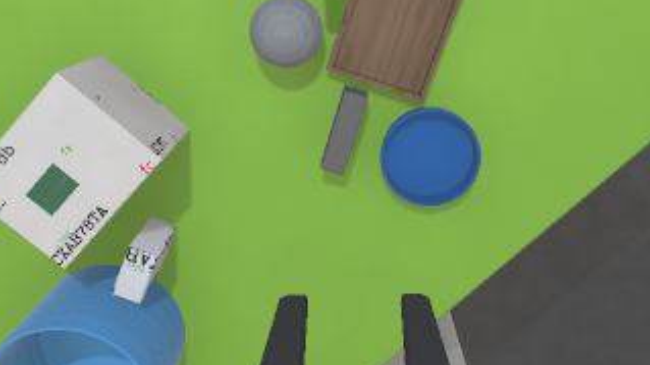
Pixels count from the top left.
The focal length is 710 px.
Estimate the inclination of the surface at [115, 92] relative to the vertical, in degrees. 0°
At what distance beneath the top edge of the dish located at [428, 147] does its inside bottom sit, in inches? 0.5 inches
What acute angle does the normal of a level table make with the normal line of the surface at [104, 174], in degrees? 0°
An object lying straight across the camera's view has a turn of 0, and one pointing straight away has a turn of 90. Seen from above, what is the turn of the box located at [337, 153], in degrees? 74°
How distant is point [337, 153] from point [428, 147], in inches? 2.4 inches
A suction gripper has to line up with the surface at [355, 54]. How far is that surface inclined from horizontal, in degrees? 0°
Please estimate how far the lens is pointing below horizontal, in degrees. 72°
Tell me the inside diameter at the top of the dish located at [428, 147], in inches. 2.3 inches
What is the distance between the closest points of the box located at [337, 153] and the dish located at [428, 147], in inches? 0.7 inches
